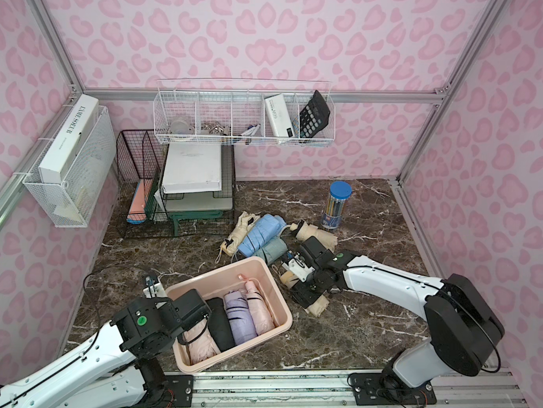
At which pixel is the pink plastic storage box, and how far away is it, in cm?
(257, 269), 83.9 cm
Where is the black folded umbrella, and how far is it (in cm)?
(221, 329), 81.4 cm
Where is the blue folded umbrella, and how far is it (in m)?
(267, 227), 0.992 m
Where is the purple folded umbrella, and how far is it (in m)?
(243, 328), 0.815 m
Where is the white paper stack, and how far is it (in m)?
(196, 167), 0.925 m
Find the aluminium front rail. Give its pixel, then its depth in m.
(317, 390), 0.761 m
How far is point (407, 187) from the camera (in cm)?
125.8
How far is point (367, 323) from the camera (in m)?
0.861
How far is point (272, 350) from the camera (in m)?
0.816
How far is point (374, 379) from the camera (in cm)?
76.0
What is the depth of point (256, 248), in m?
0.965
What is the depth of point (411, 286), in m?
0.506
